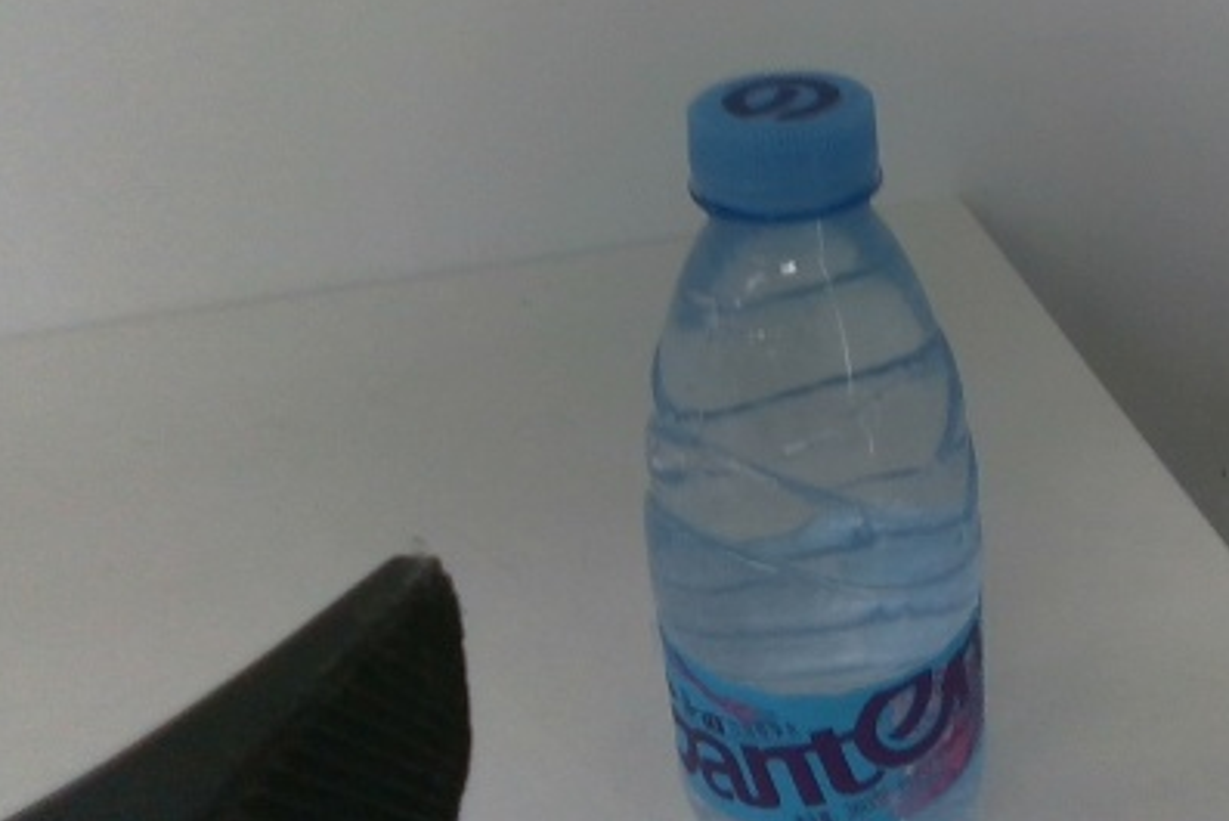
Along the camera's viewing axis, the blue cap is 21.7 cm out.
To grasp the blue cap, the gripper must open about 2.9 cm.
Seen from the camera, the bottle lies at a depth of 24.1 cm.
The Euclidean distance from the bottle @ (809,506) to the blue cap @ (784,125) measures 6.7 cm.
